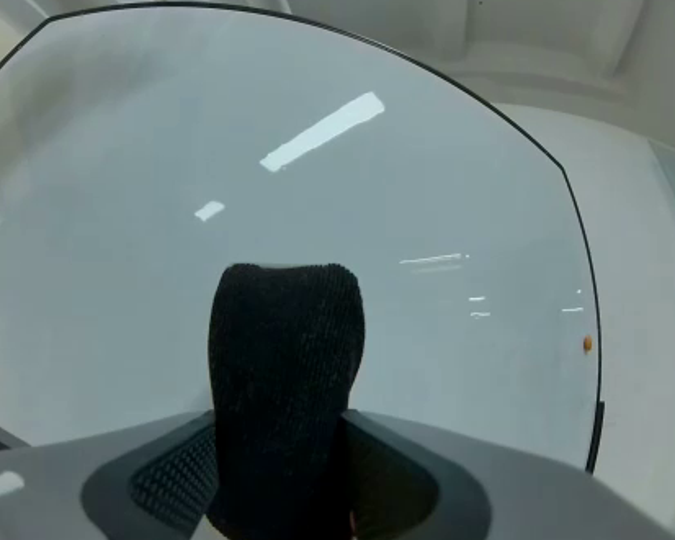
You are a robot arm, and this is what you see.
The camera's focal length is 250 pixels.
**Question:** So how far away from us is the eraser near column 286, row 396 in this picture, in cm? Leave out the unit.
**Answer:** 8.8

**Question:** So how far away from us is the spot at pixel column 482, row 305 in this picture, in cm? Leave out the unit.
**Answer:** 26.9

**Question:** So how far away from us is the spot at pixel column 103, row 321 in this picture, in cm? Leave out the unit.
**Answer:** 12.2

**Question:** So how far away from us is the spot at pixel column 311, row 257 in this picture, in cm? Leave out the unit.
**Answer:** 19.9

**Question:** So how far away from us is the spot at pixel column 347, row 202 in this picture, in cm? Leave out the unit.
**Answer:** 22.9

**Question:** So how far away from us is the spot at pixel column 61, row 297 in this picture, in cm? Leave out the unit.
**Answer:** 11.0

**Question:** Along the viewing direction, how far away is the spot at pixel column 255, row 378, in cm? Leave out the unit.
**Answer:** 8.8

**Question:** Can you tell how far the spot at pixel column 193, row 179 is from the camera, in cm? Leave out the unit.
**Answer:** 17.7

